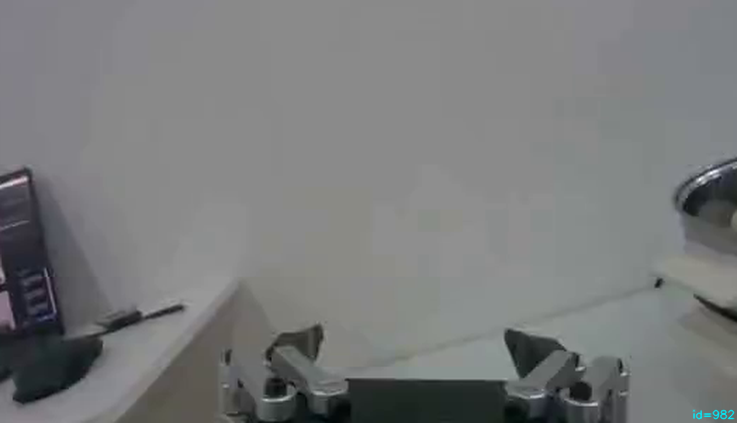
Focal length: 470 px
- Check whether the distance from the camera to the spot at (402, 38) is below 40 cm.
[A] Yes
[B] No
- B
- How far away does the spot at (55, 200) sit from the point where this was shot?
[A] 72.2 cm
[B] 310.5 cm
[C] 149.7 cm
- A
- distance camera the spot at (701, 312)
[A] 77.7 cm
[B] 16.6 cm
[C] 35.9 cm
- C
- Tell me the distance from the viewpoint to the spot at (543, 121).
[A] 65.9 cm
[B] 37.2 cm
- A
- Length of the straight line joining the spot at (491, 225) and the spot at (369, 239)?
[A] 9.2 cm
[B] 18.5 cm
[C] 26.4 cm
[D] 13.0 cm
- B
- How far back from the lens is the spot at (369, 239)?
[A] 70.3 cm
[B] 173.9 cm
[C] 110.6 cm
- A
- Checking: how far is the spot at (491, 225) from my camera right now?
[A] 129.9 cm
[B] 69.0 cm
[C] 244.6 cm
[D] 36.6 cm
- B
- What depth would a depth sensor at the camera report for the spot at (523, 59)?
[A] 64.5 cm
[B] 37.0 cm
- A
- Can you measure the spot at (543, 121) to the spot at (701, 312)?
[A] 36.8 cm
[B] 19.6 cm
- A
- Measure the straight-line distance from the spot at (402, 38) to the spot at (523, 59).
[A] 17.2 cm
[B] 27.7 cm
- A
